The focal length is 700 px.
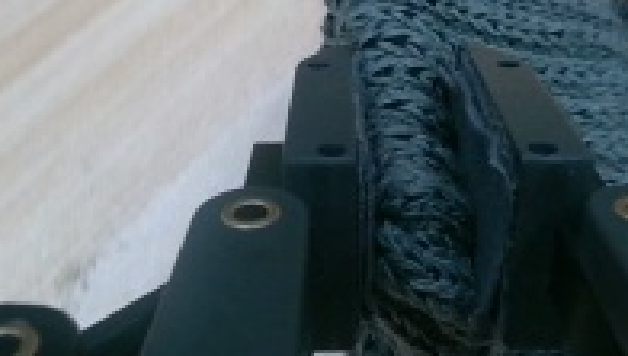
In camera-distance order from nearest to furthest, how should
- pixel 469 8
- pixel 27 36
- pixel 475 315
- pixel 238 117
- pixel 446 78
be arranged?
1. pixel 475 315
2. pixel 446 78
3. pixel 469 8
4. pixel 238 117
5. pixel 27 36

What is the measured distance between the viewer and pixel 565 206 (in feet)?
0.273

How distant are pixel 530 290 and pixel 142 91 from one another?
0.116 meters

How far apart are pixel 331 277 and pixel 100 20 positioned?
128mm

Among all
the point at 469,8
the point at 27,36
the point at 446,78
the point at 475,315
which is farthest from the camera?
the point at 27,36

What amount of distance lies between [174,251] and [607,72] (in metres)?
0.099

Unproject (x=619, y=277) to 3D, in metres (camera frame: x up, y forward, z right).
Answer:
(-0.010, 0.067, 0.030)

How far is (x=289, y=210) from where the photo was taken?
7.8 centimetres

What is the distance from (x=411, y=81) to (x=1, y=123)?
0.106 m

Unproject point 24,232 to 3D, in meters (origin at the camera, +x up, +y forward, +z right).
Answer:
(-0.012, 0.157, -0.063)

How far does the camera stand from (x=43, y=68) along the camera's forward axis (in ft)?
0.591

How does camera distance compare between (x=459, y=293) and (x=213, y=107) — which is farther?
(x=213, y=107)

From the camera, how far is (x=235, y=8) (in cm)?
18.3

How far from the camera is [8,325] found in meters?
0.066

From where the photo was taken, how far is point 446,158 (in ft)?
0.345

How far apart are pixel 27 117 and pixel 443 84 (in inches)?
4.18

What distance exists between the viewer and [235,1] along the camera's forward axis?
0.605ft

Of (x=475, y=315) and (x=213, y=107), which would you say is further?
(x=213, y=107)

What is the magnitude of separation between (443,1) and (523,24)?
0.062 feet

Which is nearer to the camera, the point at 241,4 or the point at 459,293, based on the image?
the point at 459,293

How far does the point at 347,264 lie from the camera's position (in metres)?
0.085

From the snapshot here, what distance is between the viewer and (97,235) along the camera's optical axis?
155 millimetres

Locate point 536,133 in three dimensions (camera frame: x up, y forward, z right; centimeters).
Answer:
(0.6, 8.6, 2.8)
